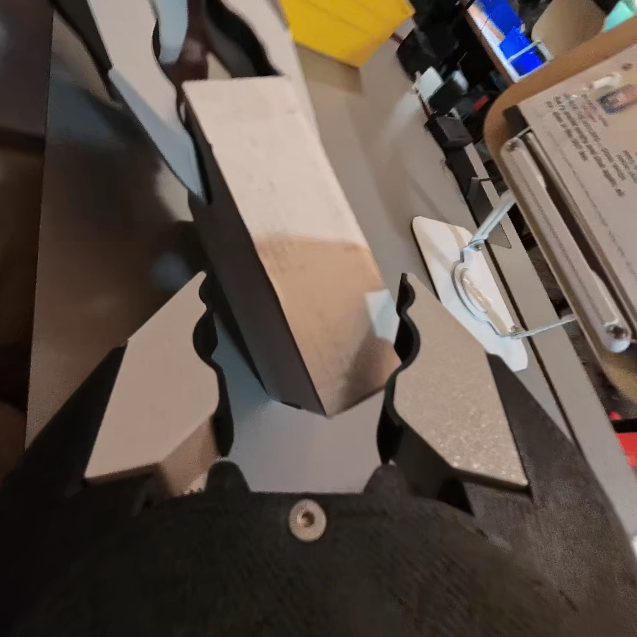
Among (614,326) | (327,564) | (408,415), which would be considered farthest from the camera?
(614,326)

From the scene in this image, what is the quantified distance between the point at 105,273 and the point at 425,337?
18.8cm

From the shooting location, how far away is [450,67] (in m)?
1.979

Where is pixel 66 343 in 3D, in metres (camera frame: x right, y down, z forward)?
(-0.134, 0.013, 0.166)

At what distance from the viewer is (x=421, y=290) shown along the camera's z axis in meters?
0.117

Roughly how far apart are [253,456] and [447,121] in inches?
27.33

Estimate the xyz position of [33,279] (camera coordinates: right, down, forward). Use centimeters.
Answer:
(-24.5, -3.4, 26.6)

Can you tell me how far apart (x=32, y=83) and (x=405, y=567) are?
3.282 feet

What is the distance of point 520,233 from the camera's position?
208.0 centimetres

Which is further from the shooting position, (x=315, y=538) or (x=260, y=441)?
(x=260, y=441)

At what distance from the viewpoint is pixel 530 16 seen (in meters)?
1.874

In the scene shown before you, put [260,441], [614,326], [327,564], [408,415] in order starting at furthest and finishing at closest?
[614,326] → [260,441] → [408,415] → [327,564]

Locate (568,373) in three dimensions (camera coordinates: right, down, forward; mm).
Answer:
(411, 88, 552)

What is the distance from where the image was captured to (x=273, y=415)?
0.729 ft

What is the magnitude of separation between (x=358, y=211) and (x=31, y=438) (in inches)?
13.16

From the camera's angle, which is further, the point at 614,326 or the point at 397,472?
the point at 614,326

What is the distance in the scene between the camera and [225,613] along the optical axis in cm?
4.3

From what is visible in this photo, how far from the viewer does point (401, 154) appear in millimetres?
487

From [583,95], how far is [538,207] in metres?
0.114

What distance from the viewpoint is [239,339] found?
226 mm

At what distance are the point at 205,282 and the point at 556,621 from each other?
0.115 m

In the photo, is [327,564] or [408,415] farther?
[408,415]

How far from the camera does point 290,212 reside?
135mm
